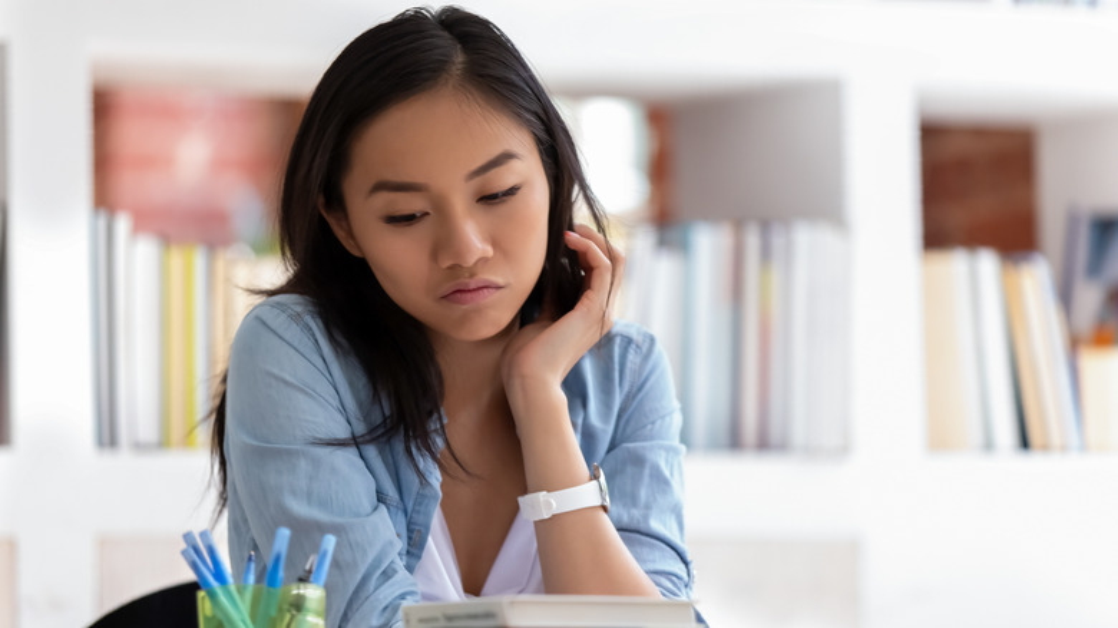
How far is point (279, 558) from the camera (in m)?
2.371
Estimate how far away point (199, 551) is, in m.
2.397
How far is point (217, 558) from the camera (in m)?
2.391
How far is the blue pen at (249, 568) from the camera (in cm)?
246.8
